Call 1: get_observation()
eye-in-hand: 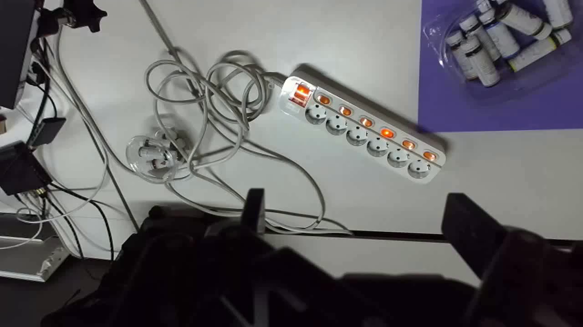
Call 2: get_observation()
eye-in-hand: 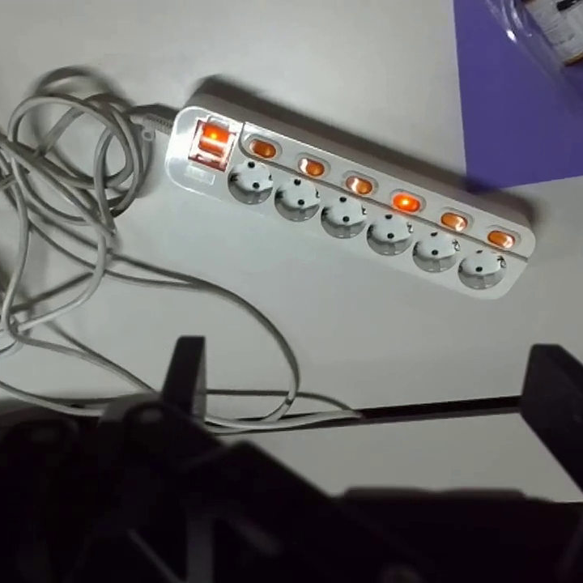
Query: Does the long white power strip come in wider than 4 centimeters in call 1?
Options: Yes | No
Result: Yes
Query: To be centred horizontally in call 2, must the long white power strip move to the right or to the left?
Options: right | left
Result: left
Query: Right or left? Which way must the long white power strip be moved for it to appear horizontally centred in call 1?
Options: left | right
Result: left
